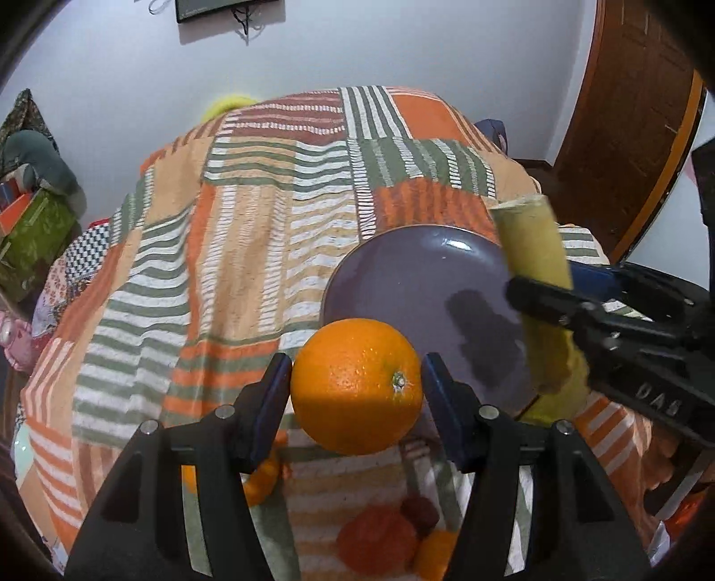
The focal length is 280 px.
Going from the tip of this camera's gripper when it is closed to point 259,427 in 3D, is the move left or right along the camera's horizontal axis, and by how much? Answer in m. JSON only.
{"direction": "left", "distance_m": 0.029}

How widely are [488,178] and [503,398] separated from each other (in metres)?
0.319

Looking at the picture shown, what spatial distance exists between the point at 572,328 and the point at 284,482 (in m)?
0.186

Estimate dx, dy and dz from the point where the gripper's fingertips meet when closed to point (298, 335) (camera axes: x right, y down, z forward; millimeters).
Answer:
(-45, 1, 70)

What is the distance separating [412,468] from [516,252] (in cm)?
14.6

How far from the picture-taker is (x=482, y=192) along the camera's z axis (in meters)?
0.349

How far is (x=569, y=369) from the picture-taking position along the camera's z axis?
11.2 cm

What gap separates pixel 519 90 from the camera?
1096 millimetres

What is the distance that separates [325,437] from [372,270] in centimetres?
15.8

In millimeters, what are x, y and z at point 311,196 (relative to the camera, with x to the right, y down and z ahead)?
(-57, -112, 319)

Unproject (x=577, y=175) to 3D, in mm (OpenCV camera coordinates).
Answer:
(1582, -814, 1388)

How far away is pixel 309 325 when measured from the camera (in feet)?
0.674

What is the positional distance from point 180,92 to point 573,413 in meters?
1.349

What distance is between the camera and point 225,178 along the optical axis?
287mm

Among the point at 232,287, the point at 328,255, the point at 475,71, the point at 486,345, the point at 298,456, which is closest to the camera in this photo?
the point at 298,456

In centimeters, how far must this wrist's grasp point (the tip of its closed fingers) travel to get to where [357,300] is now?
9.2

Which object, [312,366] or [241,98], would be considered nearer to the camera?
[312,366]

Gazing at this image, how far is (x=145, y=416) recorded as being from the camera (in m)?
0.142

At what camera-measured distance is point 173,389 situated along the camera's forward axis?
6.63 inches

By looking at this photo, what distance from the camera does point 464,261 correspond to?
243mm

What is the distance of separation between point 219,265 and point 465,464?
0.767 ft

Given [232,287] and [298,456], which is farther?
[232,287]

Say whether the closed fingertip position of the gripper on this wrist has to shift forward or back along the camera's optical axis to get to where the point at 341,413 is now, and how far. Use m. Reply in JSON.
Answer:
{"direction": "back", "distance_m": 0.034}

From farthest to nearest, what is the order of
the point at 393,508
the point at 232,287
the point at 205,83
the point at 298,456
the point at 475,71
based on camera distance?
1. the point at 475,71
2. the point at 205,83
3. the point at 232,287
4. the point at 298,456
5. the point at 393,508

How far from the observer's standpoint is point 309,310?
21.2 centimetres

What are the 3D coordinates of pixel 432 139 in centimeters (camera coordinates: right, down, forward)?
(11.9, -23.8, 38.2)

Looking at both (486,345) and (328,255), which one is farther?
(328,255)
